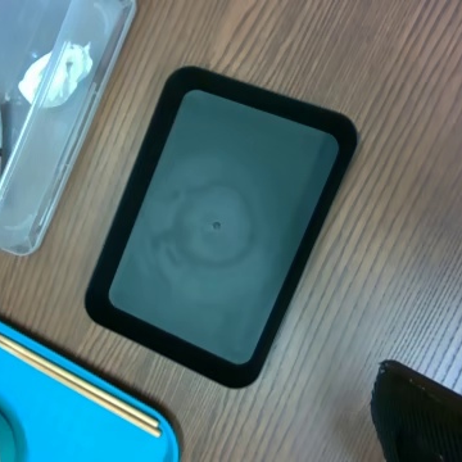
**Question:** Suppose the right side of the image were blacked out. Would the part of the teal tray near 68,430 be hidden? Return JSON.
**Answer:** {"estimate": "no"}

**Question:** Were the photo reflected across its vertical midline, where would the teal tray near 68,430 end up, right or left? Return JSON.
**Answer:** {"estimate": "right"}

